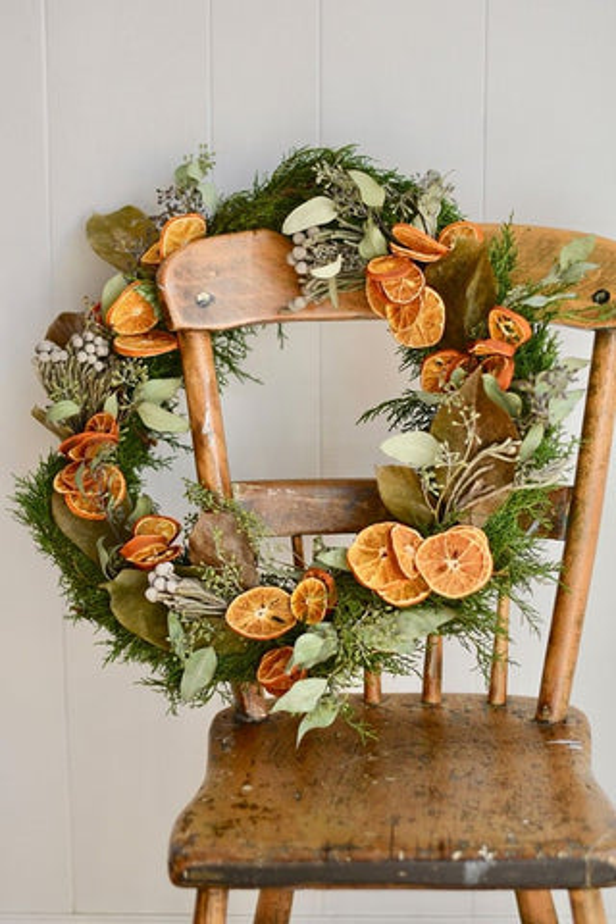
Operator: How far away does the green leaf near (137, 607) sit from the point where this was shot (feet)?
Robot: Roughly 4 ft from the viewpoint.
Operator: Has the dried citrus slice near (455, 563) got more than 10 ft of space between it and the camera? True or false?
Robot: false
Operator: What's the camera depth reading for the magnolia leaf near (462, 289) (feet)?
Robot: 4 ft, roughly.
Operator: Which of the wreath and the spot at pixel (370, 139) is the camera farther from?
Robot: I think the spot at pixel (370, 139).
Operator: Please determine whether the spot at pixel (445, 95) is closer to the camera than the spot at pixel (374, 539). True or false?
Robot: false
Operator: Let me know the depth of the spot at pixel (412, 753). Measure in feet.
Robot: Around 4 ft.
